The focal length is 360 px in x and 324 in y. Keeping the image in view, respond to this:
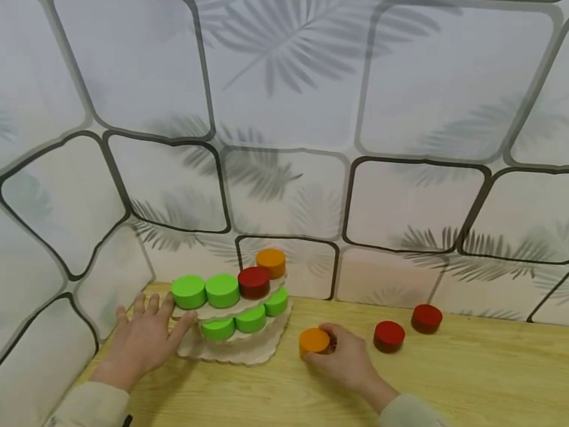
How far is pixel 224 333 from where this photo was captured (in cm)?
60.3

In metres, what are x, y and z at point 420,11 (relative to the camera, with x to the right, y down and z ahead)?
(0.143, -0.234, 0.381)

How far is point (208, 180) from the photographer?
0.573m

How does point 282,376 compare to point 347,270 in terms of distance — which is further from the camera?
point 347,270

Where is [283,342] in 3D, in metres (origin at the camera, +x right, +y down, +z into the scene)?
(-0.002, 0.258, 0.640)

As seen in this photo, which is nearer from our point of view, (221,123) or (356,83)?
(356,83)

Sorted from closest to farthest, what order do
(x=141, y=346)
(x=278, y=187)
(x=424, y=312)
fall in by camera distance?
1. (x=141, y=346)
2. (x=278, y=187)
3. (x=424, y=312)

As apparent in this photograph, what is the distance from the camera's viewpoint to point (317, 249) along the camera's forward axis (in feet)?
2.168

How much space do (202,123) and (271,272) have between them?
28.6 centimetres

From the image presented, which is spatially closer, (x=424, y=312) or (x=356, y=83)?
(x=356, y=83)

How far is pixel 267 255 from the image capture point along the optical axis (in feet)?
2.111

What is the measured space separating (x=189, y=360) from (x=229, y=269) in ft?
0.635

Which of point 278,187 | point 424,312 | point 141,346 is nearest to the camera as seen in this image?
point 141,346

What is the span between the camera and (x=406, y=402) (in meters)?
0.437

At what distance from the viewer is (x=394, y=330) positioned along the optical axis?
2.063 feet

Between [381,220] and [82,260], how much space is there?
467 millimetres

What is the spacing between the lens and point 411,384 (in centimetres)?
58.0

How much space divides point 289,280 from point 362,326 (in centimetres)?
17.5

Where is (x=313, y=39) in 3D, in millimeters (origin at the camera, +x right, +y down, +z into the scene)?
(33, -220, 420)

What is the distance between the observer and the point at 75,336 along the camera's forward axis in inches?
22.60

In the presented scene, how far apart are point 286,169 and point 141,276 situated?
0.415 metres

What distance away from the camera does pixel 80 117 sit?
1.753ft

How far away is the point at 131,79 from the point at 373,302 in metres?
0.598
